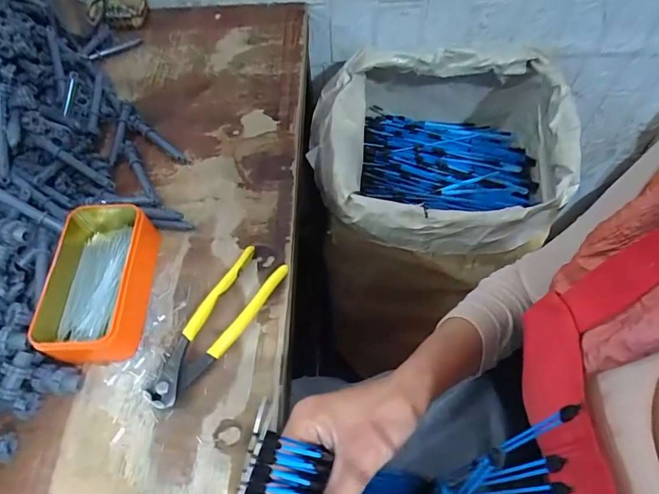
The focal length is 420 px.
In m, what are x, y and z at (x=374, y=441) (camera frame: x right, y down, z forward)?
(0.029, 0.126, 0.272)

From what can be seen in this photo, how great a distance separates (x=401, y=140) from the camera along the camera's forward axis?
0.758m

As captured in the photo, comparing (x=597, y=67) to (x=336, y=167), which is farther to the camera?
(x=597, y=67)

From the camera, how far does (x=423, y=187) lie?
68.8 centimetres

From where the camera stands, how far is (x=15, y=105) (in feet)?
1.353

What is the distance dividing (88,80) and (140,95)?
0.060 meters

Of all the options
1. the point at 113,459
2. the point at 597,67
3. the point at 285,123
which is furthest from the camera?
the point at 597,67

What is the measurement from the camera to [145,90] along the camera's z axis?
21.84 inches

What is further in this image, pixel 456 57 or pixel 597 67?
pixel 597 67

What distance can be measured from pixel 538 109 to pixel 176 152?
0.619 meters

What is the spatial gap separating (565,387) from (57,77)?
603mm

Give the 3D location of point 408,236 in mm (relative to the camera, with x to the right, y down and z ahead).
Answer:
(97, -13, 518)

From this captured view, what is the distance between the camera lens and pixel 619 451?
0.251 m

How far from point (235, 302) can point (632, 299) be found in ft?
1.031

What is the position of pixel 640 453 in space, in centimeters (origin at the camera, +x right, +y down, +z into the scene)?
(17.8, 11.9, 24.1)

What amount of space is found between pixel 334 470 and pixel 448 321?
0.181 m

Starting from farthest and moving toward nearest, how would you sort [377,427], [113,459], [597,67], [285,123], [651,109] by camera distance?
[651,109] > [597,67] > [285,123] > [113,459] > [377,427]

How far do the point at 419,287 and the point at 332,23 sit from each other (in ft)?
1.406

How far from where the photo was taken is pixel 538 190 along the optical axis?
72.9 centimetres

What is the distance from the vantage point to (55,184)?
43.9 centimetres

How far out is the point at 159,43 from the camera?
60.5 cm

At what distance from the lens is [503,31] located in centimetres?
69.9

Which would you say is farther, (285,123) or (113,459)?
(285,123)
